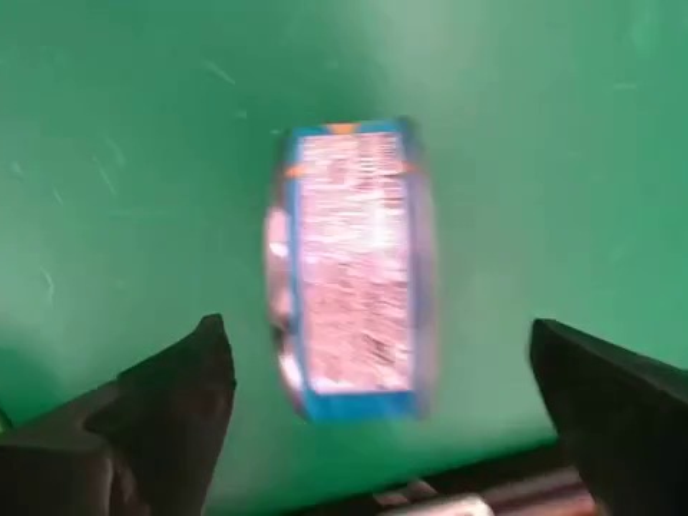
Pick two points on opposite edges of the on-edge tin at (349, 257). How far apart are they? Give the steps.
True size: about 7.0 cm
Opposite edges: (345, 124), (354, 419)
Apparent size = sqrt((354 - 345)^2 + (419 - 124)^2) = 295 px
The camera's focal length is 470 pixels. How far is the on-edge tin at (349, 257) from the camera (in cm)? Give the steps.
Distance = focal length * true size / apparent size = 470 * 7.0 / 295 = 11.2 cm
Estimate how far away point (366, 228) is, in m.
0.10
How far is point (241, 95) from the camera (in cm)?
16.4
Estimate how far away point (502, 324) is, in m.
0.19
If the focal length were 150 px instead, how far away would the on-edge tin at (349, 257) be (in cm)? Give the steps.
Distance = focal length * true size / apparent size = 150 * 7.0 / 295 = 3.6 cm
